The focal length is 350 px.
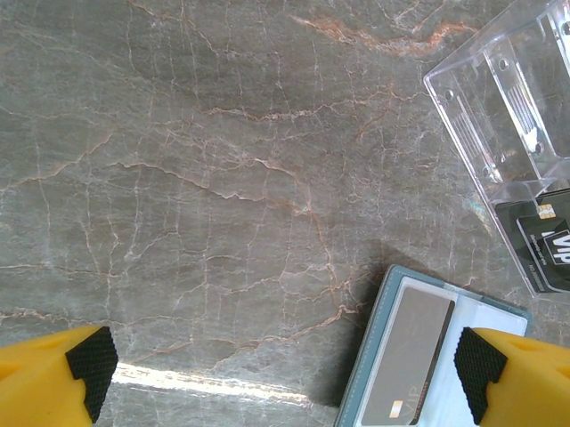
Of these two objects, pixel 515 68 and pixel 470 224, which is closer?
pixel 515 68

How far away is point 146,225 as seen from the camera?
6.65 inches

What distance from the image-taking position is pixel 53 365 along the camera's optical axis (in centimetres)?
7.1

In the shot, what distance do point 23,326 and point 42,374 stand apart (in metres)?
0.11

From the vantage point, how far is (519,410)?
71 mm

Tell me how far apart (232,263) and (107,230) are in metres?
0.06

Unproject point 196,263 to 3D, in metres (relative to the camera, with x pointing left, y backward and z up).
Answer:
(0.043, -0.179, -0.025)

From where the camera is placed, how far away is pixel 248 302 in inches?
7.52

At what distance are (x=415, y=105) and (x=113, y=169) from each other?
178 millimetres

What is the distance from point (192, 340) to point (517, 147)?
9.17 inches

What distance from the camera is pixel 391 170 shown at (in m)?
0.22

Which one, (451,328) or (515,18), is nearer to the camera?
(515,18)

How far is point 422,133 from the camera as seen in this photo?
0.22m

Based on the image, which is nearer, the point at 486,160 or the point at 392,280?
the point at 392,280

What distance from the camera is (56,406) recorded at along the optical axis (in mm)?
72

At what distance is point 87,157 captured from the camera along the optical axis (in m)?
0.16

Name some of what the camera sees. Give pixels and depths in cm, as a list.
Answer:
- black VIP card (545, 240): 23.9 cm
- card holder (499, 313): 25.1 cm

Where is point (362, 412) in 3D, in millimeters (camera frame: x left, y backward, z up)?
(-47, -202, -115)
